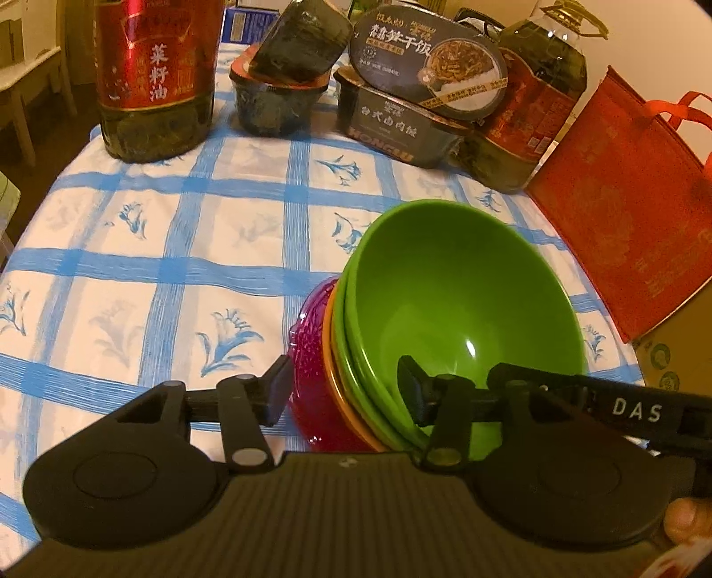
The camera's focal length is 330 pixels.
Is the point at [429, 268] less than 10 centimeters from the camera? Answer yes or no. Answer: no
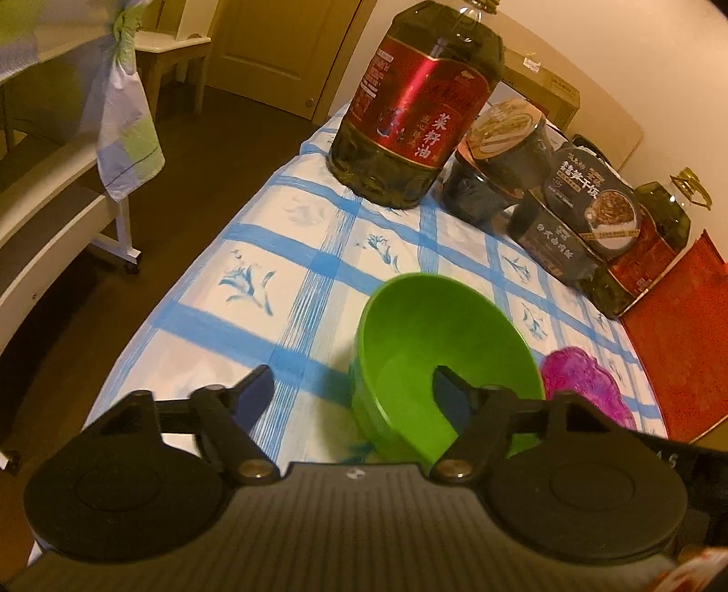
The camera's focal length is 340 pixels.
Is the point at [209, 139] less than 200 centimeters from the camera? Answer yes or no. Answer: yes
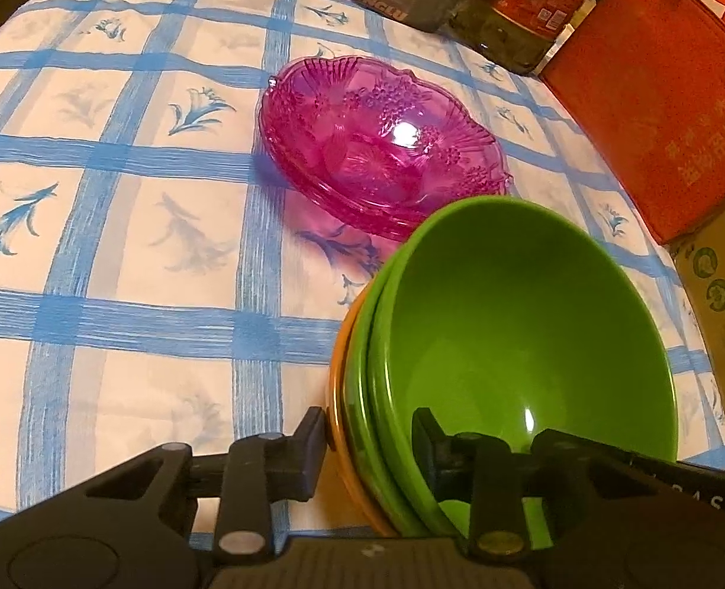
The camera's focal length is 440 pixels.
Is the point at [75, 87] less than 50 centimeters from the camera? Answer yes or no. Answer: yes
